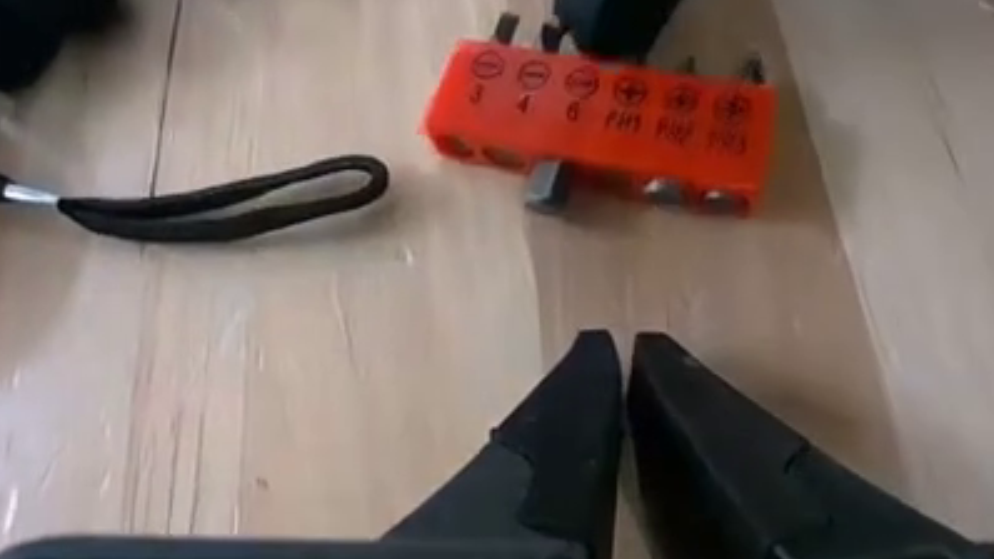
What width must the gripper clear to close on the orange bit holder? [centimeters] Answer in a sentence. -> My estimate is 1.8 cm.
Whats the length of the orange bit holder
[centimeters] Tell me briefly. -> Estimated 4.9 cm.
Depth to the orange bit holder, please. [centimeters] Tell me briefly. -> 11.4 cm from the camera.
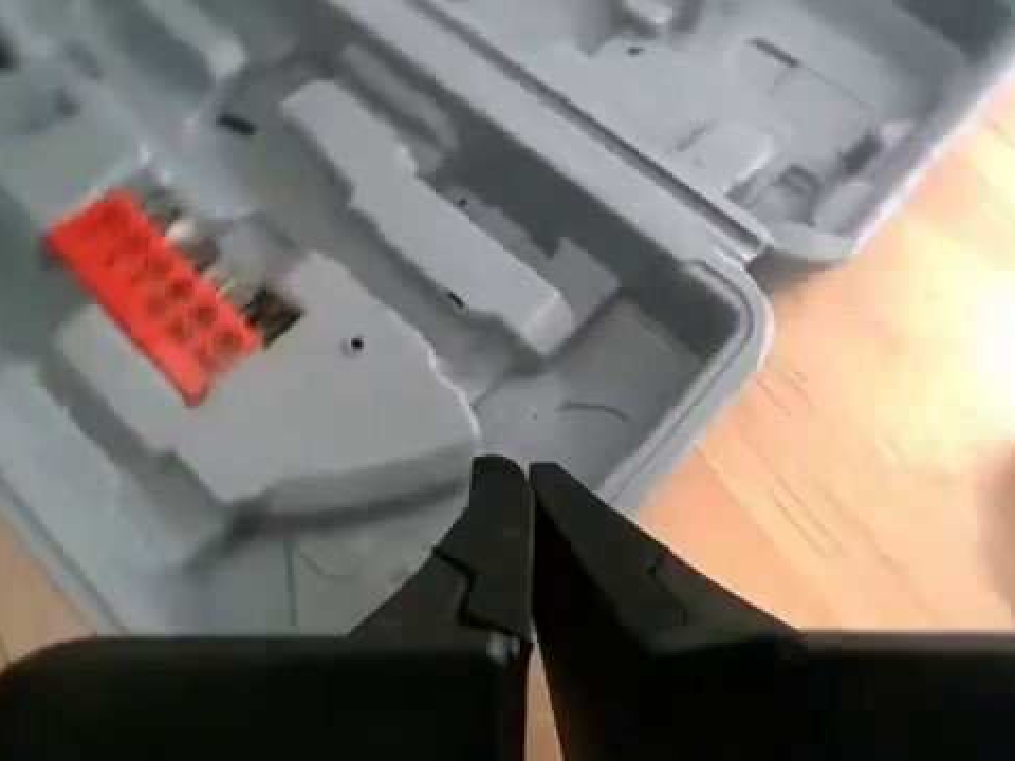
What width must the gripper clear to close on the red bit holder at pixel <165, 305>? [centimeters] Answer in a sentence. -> My estimate is 1.7 cm.
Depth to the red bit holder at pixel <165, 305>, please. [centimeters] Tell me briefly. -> 12.3 cm from the camera.
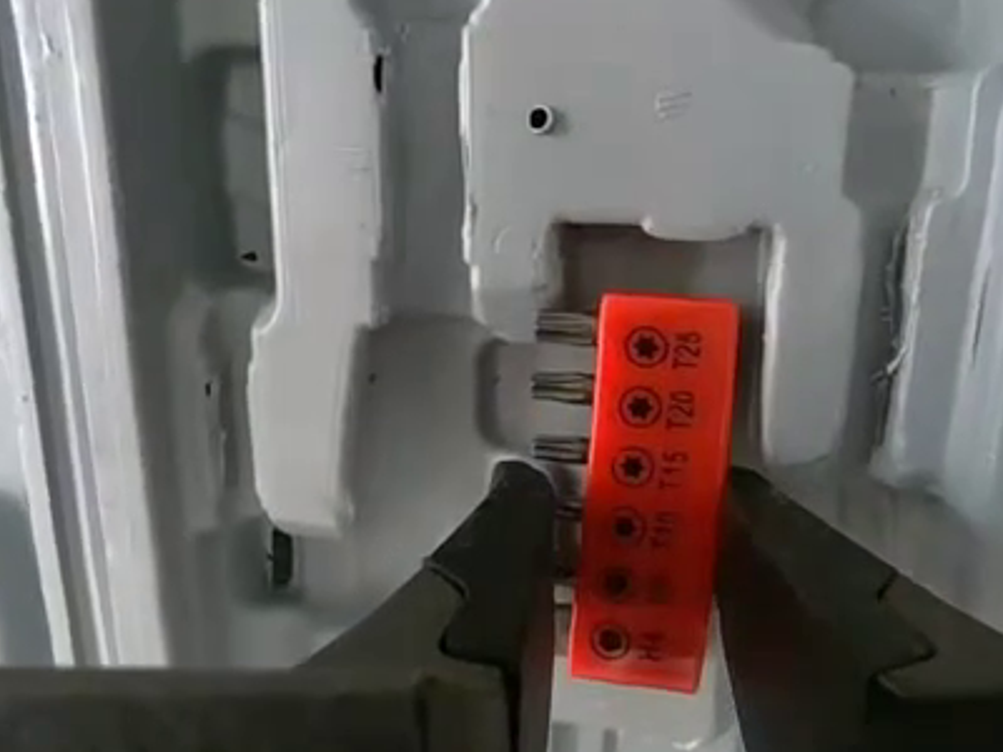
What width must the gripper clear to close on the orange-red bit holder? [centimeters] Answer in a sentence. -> My estimate is 1.5 cm.
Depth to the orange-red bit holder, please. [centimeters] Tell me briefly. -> 9.2 cm from the camera.
